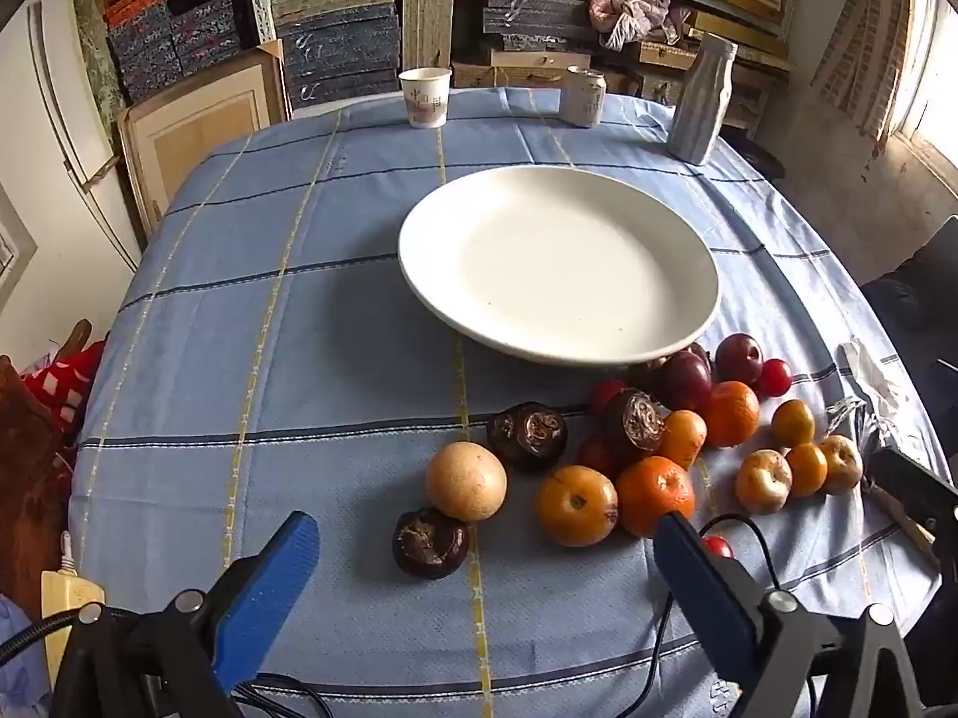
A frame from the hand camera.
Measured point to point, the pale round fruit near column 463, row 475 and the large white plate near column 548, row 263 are 0.200 m apart.
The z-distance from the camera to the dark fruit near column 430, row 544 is 0.203 m.
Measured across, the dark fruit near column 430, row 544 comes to 0.040 m.
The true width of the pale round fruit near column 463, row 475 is 0.044 m.
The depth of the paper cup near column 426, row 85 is 0.417 m.
